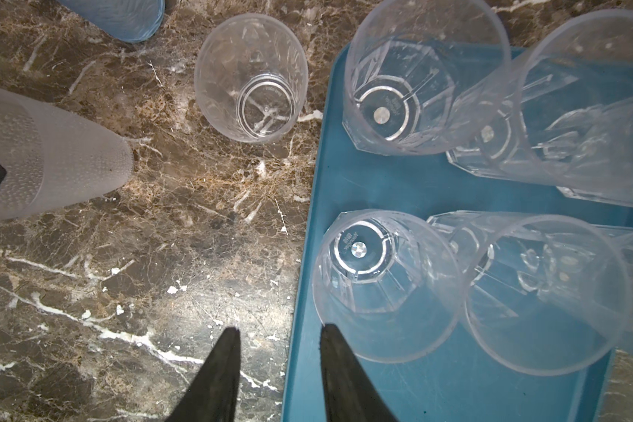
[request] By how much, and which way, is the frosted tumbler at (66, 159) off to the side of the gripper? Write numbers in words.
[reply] Left by fourteen centimetres.
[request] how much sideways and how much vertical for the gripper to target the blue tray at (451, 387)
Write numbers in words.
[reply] Right by sixteen centimetres; down by seventeen centimetres.
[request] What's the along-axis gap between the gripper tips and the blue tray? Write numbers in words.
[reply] Seven centimetres.
